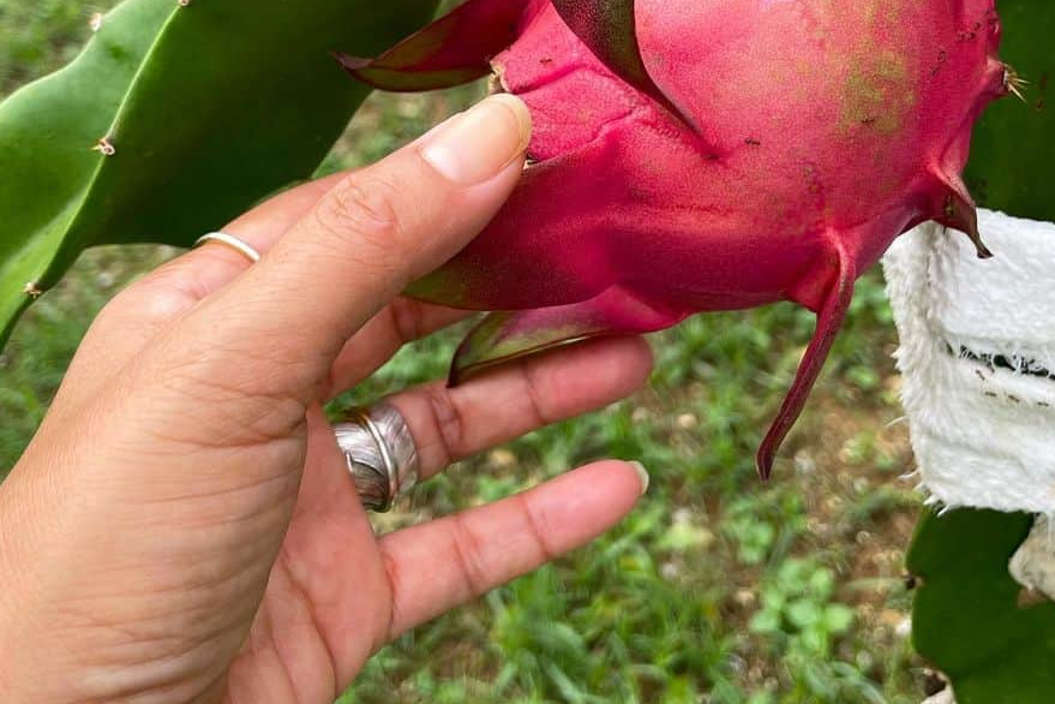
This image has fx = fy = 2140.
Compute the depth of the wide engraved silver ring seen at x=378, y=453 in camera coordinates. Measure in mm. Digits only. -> 383
